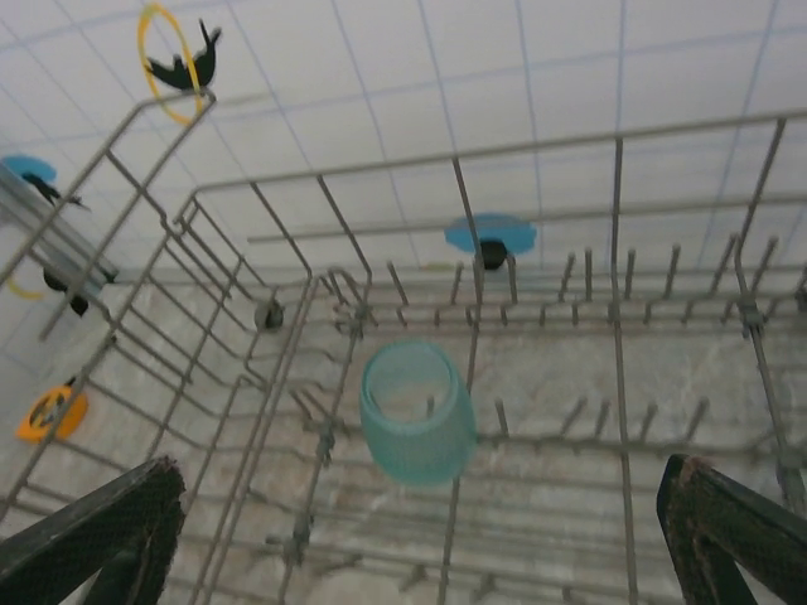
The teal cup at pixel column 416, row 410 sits 0.169 m from the gripper's fingertips.
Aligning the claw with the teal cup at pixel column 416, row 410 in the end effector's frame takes 0.001 m right and 0.093 m down.
